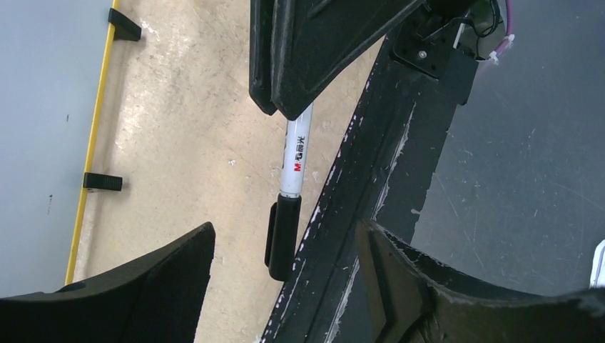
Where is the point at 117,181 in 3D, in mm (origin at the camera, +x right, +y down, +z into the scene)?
(-170, 7, 271)

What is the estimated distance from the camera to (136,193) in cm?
28.8

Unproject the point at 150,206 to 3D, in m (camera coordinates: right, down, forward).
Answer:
(-0.148, 0.031, 0.289)

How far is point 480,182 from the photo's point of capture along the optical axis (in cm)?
36.4

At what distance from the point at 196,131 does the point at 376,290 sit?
24.7cm

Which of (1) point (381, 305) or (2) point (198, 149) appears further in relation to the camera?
(2) point (198, 149)

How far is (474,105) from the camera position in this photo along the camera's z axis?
1.230 feet

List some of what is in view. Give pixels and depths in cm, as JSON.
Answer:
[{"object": "marker", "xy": [295, 157], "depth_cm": 13.0}]

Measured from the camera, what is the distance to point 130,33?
0.289 metres

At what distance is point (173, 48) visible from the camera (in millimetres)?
312

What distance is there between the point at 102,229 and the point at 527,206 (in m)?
0.469

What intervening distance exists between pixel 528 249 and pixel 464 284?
37.5 centimetres

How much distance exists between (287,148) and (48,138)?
212 mm

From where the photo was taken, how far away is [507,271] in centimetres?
35.7

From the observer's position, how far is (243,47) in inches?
12.92

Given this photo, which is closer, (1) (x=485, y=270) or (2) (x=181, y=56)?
(2) (x=181, y=56)

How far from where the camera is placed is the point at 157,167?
294mm

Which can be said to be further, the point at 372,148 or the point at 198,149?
the point at 372,148
